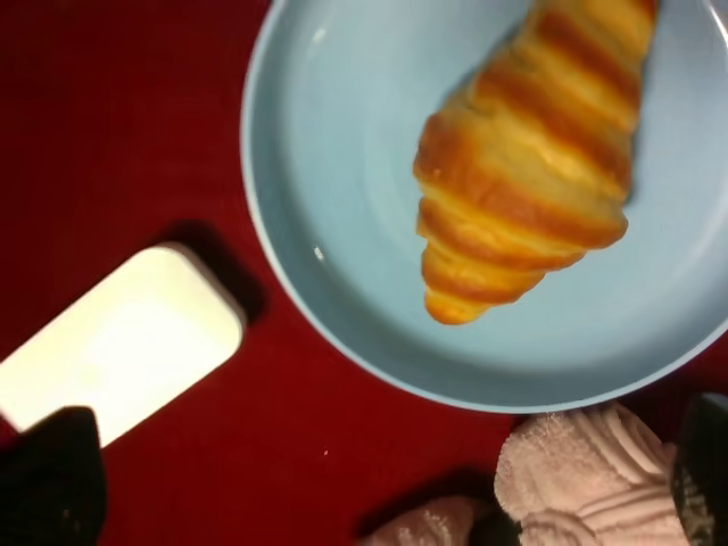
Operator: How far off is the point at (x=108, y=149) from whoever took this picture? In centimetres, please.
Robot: Depth: 30.9 centimetres.
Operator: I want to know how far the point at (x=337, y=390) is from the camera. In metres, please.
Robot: 0.336 metres, roughly.
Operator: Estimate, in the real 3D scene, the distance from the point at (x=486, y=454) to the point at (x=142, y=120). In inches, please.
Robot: The distance is about 8.7 inches.
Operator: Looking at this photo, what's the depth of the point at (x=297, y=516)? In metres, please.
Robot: Estimated at 0.360 metres.
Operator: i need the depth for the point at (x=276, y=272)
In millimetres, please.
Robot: I'd estimate 292 millimetres.
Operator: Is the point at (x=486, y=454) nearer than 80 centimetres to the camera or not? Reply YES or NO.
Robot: YES.
